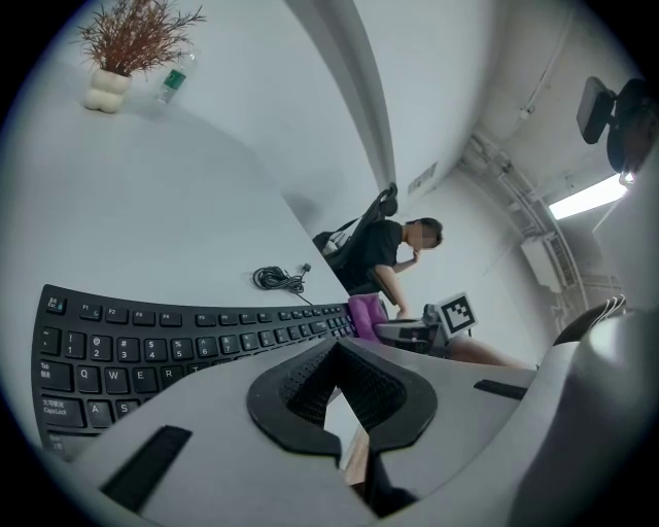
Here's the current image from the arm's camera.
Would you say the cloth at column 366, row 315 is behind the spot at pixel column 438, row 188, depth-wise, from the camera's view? nope
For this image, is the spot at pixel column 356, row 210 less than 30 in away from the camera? nope
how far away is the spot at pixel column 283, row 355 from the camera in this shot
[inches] 3.1 in
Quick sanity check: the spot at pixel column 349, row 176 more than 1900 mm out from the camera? nope
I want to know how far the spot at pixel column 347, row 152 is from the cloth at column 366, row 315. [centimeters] 116.1 cm
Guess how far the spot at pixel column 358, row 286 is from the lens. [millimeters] 865 mm
